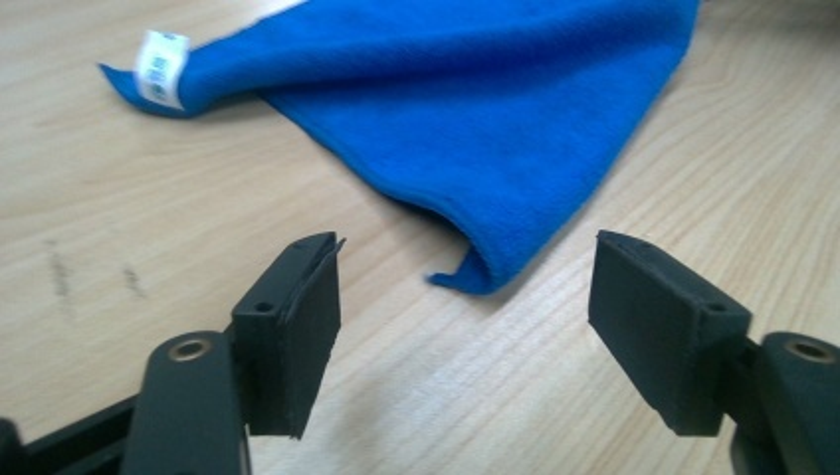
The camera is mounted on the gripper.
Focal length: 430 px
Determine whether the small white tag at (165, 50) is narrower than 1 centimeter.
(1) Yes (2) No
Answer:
2
